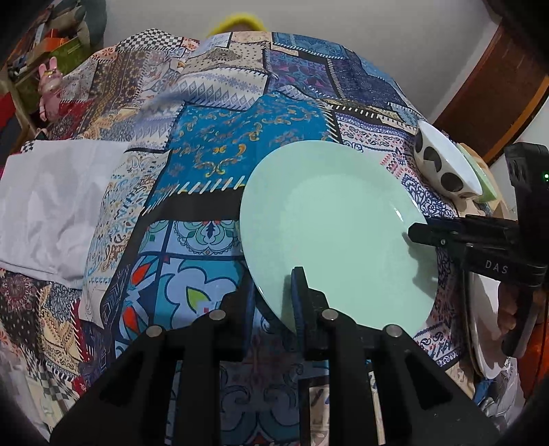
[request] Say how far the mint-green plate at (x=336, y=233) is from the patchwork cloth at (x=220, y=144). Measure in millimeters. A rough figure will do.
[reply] ~141 mm
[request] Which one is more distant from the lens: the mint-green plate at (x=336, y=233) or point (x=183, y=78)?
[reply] point (x=183, y=78)
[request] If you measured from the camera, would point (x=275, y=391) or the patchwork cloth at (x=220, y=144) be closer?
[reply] point (x=275, y=391)
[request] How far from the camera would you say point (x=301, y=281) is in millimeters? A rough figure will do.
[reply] ~105 mm
